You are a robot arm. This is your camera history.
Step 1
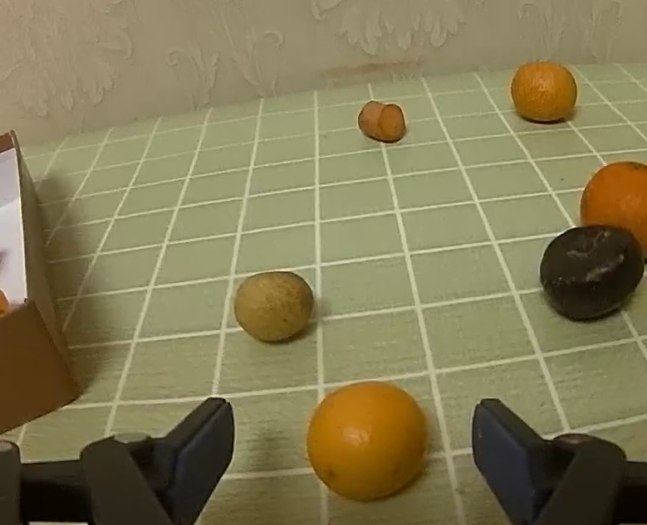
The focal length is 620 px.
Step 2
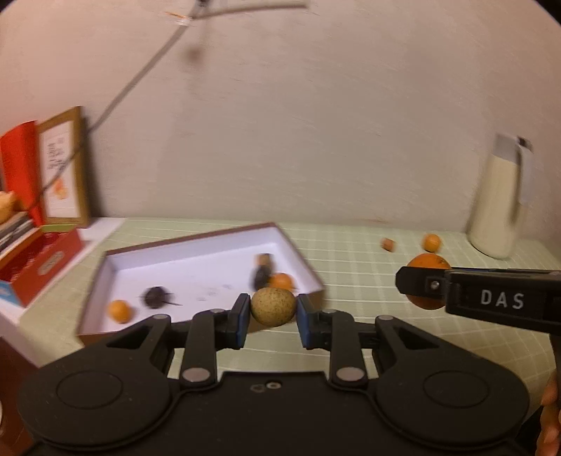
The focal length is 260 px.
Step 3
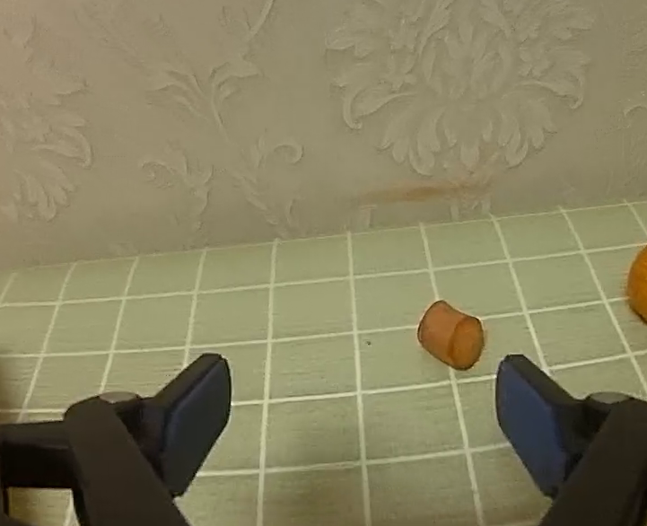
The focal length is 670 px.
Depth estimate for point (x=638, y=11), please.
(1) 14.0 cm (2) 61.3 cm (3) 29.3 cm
3
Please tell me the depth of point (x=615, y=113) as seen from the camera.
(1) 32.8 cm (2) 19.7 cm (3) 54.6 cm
1
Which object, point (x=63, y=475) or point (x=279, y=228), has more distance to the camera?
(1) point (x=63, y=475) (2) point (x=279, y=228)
2
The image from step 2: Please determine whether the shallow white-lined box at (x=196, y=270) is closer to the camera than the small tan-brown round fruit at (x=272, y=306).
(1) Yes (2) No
2
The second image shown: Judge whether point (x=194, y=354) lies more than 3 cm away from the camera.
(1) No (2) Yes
2
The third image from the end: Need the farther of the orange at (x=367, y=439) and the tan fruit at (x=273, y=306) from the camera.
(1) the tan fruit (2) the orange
1
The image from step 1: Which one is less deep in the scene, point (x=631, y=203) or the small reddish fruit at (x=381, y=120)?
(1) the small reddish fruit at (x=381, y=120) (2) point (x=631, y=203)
2
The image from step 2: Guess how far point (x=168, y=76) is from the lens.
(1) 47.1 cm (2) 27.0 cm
1
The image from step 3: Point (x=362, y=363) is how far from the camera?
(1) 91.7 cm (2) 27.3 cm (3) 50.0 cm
2
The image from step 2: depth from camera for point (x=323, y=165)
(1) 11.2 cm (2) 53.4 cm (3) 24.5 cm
2
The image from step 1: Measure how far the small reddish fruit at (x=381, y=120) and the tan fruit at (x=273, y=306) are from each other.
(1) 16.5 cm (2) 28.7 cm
1
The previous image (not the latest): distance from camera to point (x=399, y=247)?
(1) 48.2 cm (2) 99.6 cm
1
